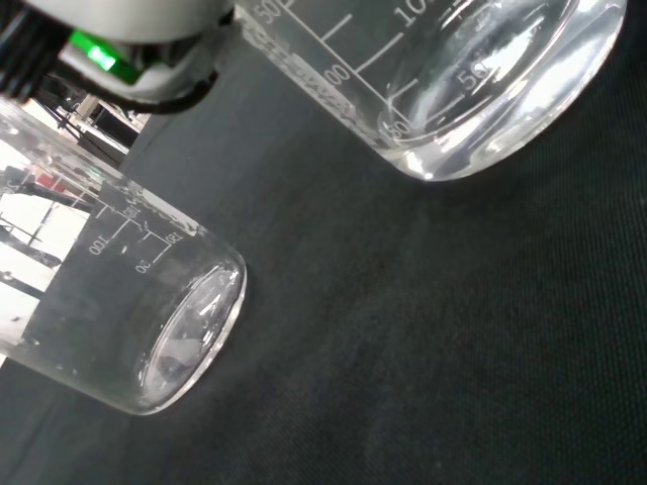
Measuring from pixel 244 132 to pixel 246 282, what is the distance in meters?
0.14

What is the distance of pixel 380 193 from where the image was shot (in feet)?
0.52

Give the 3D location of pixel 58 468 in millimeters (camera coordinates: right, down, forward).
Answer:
(-100, 84, 232)

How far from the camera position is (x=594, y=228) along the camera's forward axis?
0.317 ft

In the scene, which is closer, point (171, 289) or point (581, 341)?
point (581, 341)

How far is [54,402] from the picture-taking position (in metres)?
0.29

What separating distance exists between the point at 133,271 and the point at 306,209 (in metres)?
0.05

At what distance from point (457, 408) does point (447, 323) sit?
18mm

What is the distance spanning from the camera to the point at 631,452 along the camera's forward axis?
0.239 ft

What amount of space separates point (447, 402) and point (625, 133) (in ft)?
0.18

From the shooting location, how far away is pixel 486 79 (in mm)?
109

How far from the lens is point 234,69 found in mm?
443

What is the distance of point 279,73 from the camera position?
0.33 m

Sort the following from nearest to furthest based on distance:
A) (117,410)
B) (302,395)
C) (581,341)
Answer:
(581,341) < (302,395) < (117,410)

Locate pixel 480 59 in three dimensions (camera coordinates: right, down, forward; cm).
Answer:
(2.7, -3.2, 10.7)

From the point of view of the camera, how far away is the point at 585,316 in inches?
3.49

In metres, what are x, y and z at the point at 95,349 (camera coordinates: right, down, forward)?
(-0.065, 0.030, 0.175)

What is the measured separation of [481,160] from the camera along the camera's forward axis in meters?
0.12

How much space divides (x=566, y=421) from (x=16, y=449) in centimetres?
28.7

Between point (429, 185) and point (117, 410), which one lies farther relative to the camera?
point (117, 410)

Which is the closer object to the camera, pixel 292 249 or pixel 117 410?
pixel 292 249

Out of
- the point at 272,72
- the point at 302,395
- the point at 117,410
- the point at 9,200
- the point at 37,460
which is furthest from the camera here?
the point at 272,72
